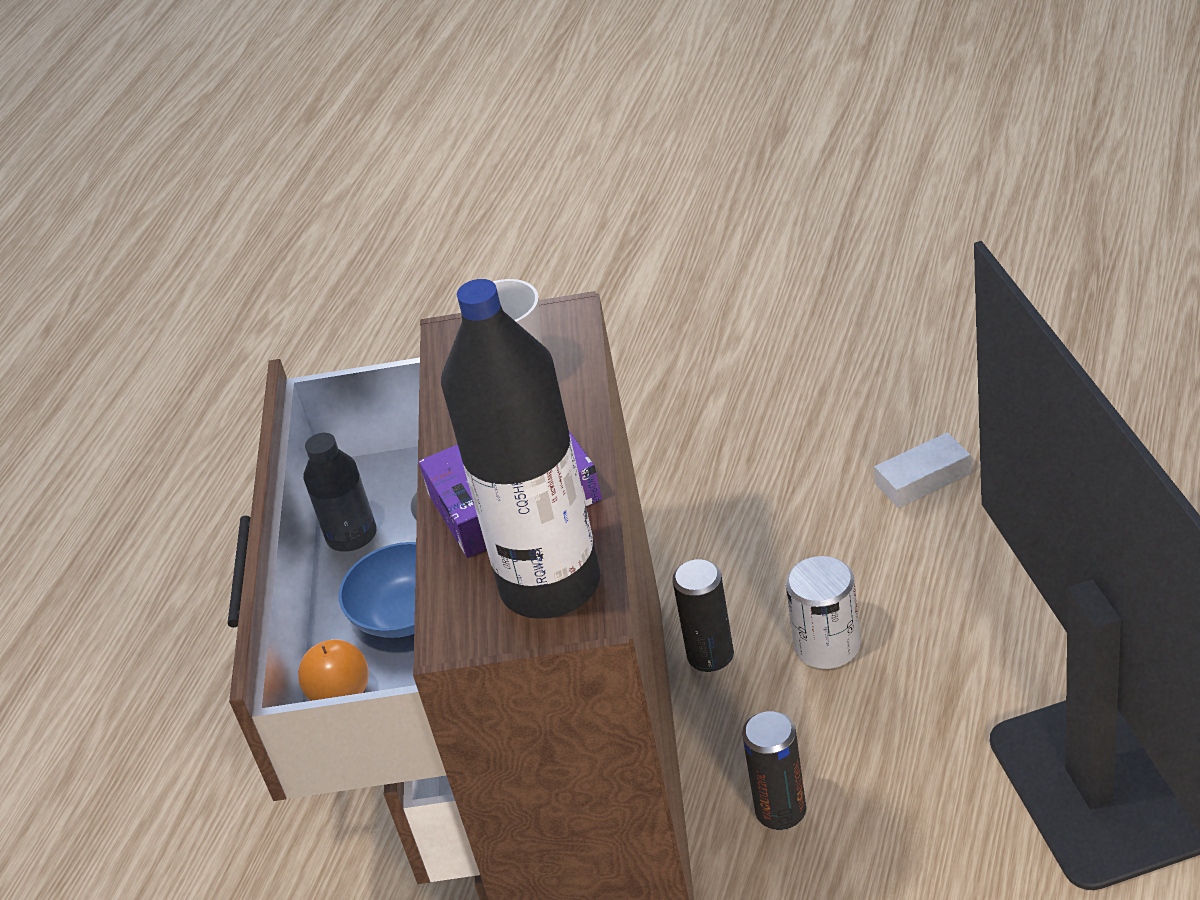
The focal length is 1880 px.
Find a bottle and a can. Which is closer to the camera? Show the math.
Bottle: pixel (518, 459), depth ~ 144.8 cm
Can: pixel (823, 612), depth ~ 200.9 cm
Compare the depths: 144.8 < 200.9
Closer to the camera: bottle
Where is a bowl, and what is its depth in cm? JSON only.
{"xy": [382, 591], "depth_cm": 182.3}
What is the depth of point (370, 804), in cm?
203.6
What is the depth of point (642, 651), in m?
1.649
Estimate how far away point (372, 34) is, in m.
3.306
